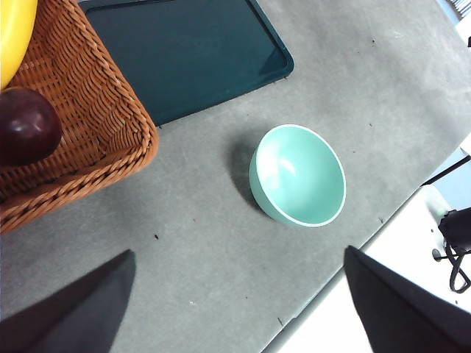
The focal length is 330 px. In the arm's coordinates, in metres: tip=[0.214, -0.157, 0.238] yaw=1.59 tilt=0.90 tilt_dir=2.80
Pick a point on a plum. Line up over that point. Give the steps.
Plum: at (26, 126)
Going straight down, the gripper lands at: (147, 310)
Gap right in the picture ≈ -0.113 m
Gap up in the picture ≈ 0.115 m
Picture right, in the arm's axes = (cos(yaw), sin(yaw)) = (cos(1.59), sin(1.59)) = (-0.019, 1.000)
Picture up, in the arm's axes = (-sin(yaw), cos(yaw)) = (-1.000, -0.019)
Move = gap right · picture right + gap up · picture up = -0.113 · (-0.019, 1.000) + 0.115 · (-1.000, -0.019) = (-0.113, -0.115) m
New position = tip + move = (0.214, -0.157) + (-0.113, -0.115) = (0.101, -0.272) m
Length of the move = √((-0.113)² + (-0.115)²) = 0.161 m
Already lined up (within 0.02 m)? 0.161 ≥ 0.02, so no
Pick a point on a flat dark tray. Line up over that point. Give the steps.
Flat dark tray: at (184, 51)
Going straight down, the gripper lands at: (147, 310)
Gap right in the picture ≈ 0.007 m
Gap up in the picture ≈ 0.300 m
Picture right, in the arm's axes = (cos(yaw), sin(yaw)) = (cos(1.59), sin(1.59)) = (-0.019, 1.000)
Picture up, in the arm's axes = (-sin(yaw), cos(yaw)) = (-1.000, -0.019)
Move = gap right · picture right + gap up · picture up = 0.007 · (-0.019, 1.000) + 0.300 · (-1.000, -0.019) = (-0.300, 0.001) m
New position = tip + move = (0.214, -0.157) + (-0.300, 0.001) = (-0.086, -0.156) m
Length of the move = √((-0.300)² + 0.001²) = 0.300 m
Already lined up (within 0.02 m)? 0.300 ≥ 0.02, so no
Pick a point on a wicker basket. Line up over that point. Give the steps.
Wicker basket: at (104, 124)
Going straight down, the gripper lands at: (147, 310)
Gap right in the picture ≈ -0.065 m
Gap up in the picture ≈ 0.158 m
Picture right, in the arm's axes = (cos(yaw), sin(yaw)) = (cos(1.59), sin(1.59)) = (-0.019, 1.000)
Picture up, in the arm's axes = (-sin(yaw), cos(yaw)) = (-1.000, -0.019)
Move = gap right · picture right + gap up · picture up = -0.065 · (-0.019, 1.000) + 0.158 · (-1.000, -0.019) = (-0.157, -0.068) m
New position = tip + move = (0.214, -0.157) + (-0.157, -0.068) = (0.057, -0.225) m
Length of the move = √((-0.157)² + (-0.068)²) = 0.171 m
Already lined up (within 0.02 m)? 0.171 ≥ 0.02, so no
